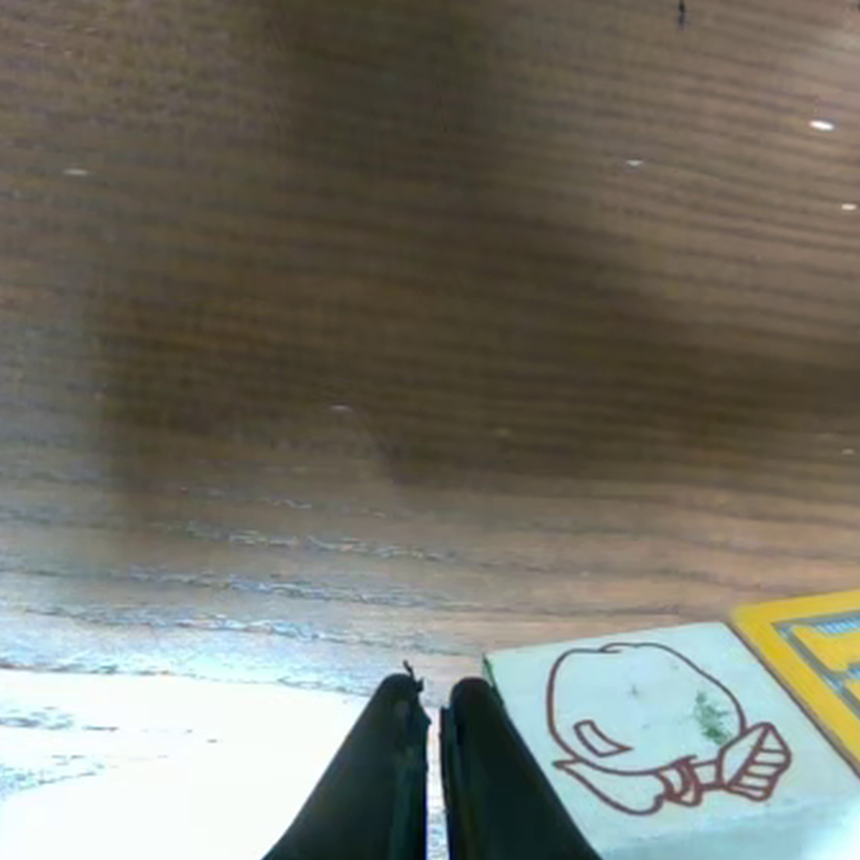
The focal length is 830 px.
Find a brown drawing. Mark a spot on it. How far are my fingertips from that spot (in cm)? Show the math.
Where the fingertips would meet: at (428, 725), depth ≈ 9.5 cm
Brown drawing: at (657, 738), depth ≈ 8.2 cm
Ahead = object depth − fingertip depth = 8.2 − 9.5 = -1.3 cm
Right of the fingertips ≈ 2.3 cm
Down from the fingertips ≈ -0.3 cm
Total distance = √(ahead² + right² + down²) = √((-1.3)² + 2.3² + (-0.3)²) = 2.7 cm
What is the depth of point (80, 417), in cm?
13.8
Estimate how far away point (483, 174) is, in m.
0.153
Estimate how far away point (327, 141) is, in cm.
14.6
